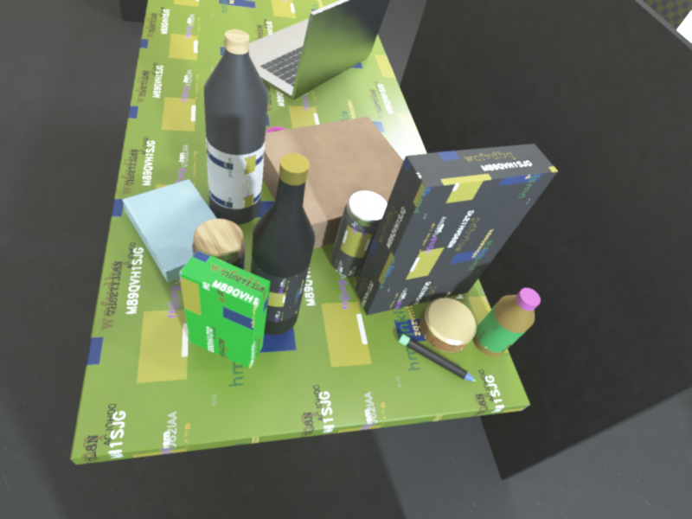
> Would you say the spot at (130, 147) is behind the box at (169, 223), depth-wise, from the camera's view? (yes/no)
yes
> I want to know how far the can at (447, 324) is from the camera.
708 millimeters
> Need the closer of the spot at (336, 112) and the spot at (445, 318) to the camera.
the spot at (445, 318)
> quick q: the spot at (182, 290) farther from cam than the bottle at (506, 323)? (yes/no)
no
> Checking: how far is the spot at (615, 277) from my camera right now?
881 millimeters
> Which lies at a shorter distance from the camera: the spot at (429, 289) or the spot at (547, 53)?
the spot at (429, 289)
